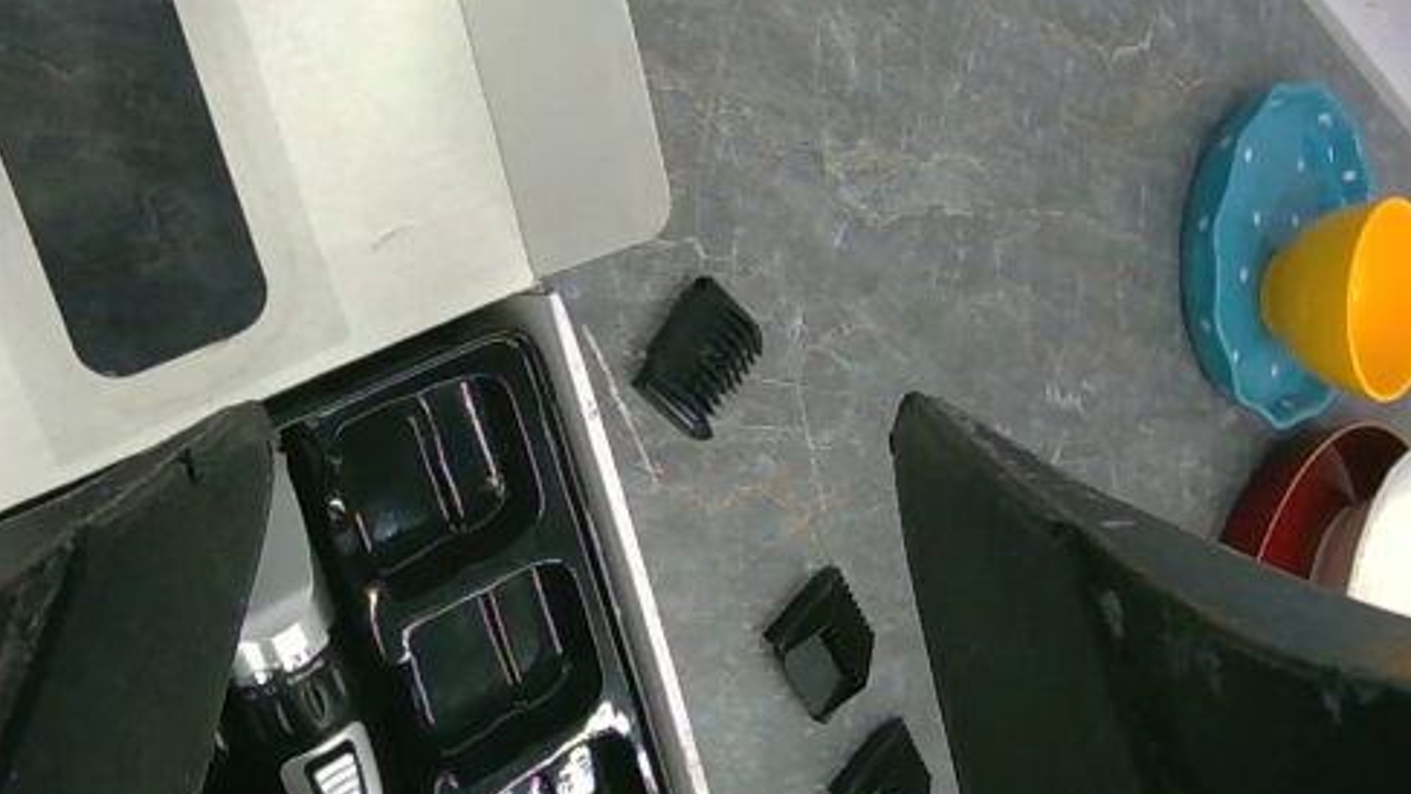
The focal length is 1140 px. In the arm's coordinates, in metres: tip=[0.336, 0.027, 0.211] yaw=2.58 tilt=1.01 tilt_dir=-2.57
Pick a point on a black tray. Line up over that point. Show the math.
Black tray: pixel (438, 488)
Going straight down, the gripper lands at: (250, 359)
Gap right in the image ≈ 0.054 m
Gap up in the image ≈ -0.038 m
Image right, in the arm's axes = (cos(yaw), sin(yaw)) = (cos(2.58), sin(2.58)) = (-0.846, 0.533)
Image up, in the arm's axes = (-sin(yaw), cos(yaw)) = (-0.533, -0.846)
Move = gap right * image right + gap up * image up = 0.054 * (-0.846, 0.533) + (-0.038) * (-0.533, -0.846) = (-0.025, 0.061) m
Goal = tip + move = (0.336, 0.027) + (-0.025, 0.061) = (0.311, 0.088) m
Length of the move = sqrt((-0.025)^2 + 0.061^2) = 0.066 m
Already lined up (within 0.02 m)? 0.066 >= 0.02, so no
